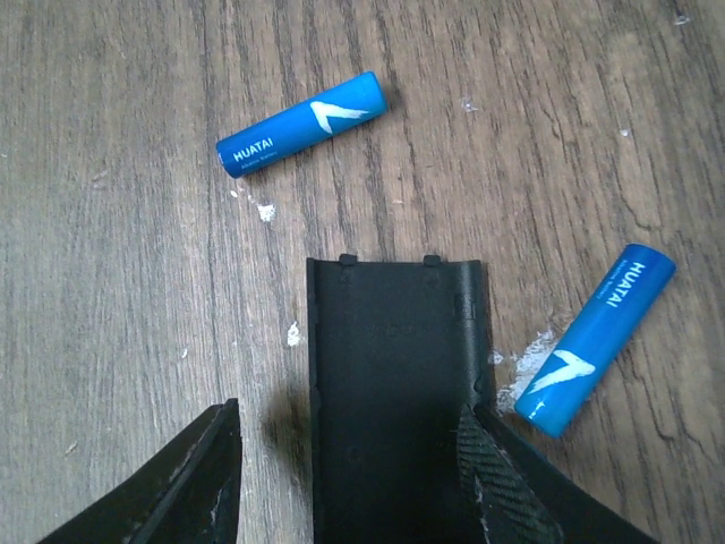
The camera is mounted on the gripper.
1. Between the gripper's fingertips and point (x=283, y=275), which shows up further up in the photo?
Point (x=283, y=275).
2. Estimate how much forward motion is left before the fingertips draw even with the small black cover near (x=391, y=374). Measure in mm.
9mm.
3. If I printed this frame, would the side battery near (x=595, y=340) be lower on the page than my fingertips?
No.
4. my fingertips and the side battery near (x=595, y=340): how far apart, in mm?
50mm.
